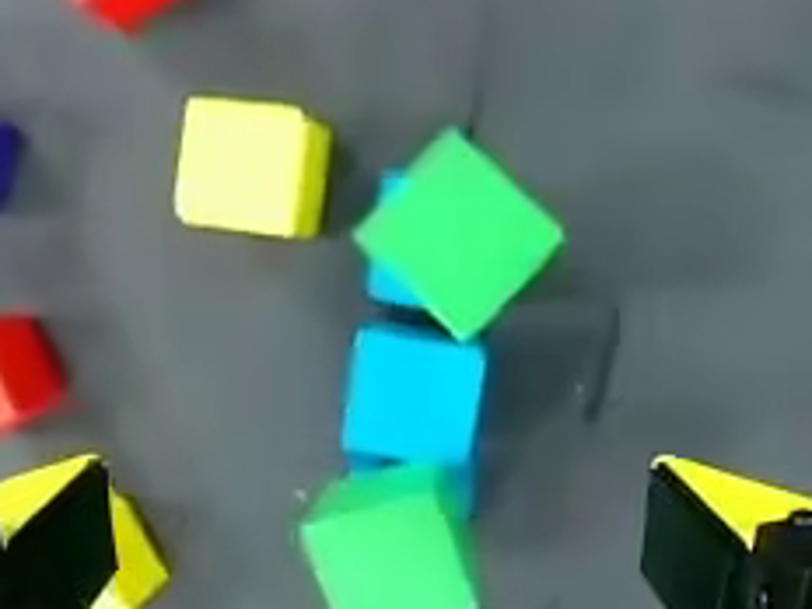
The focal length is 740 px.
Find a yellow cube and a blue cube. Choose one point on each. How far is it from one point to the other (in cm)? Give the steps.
Yellow cube: at (253, 155), depth ≈ 17.9 cm
Blue cube: at (418, 383), depth ≈ 17.2 cm
Gap across the image ≈ 6.7 cm
Depth gap = 17.9 - 17.2 = 0.7 cm
Straight-line distance = √(gap across the image² + depth gap²) = √(6.7² + 0.7²) = 6.7 cm
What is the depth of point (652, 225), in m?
0.197
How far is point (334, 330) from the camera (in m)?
0.204
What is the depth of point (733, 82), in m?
0.196
